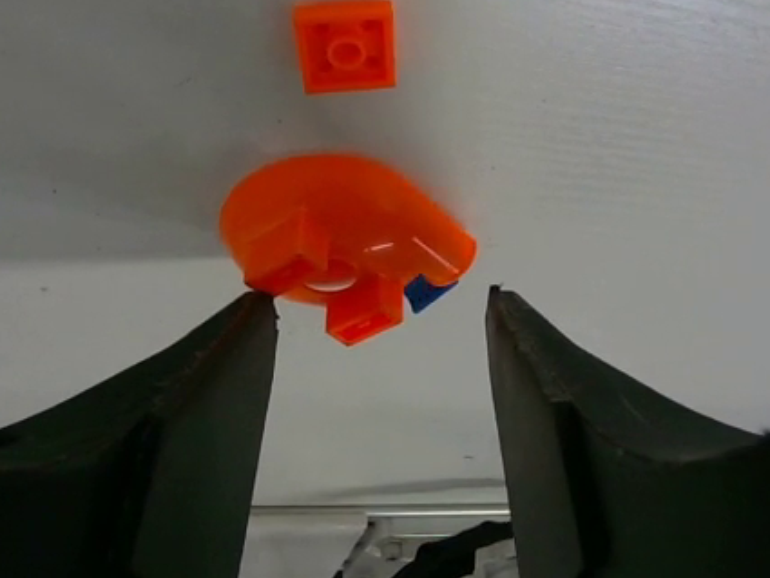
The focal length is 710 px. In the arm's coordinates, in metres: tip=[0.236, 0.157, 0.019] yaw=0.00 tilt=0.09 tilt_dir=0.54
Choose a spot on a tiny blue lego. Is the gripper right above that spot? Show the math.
Tiny blue lego: at (423, 292)
Going straight down, the gripper lands at: (378, 304)
Gap right in the image ~ 0.010 m
Gap up in the image ~ -0.003 m
Image right, in the arm's axes = (cos(yaw), sin(yaw)) = (cos(0.00), sin(0.00)) = (1.000, 0.000)
Image up, in the arm's axes = (-sin(yaw), cos(yaw)) = (0.000, 1.000)
Move = gap right * image right + gap up * image up = 0.010 * (1.000, 0.000) + (-0.003) * (0.000, 1.000) = (0.010, -0.003) m
Target = tip + move = (0.236, 0.157) + (0.010, -0.003) = (0.246, 0.154) m
Distance to move = sqrt(0.010**2 + (-0.003)**2) = 0.010 m
Lined up (within 0.02 m)? 0.010 < 0.02, so yes
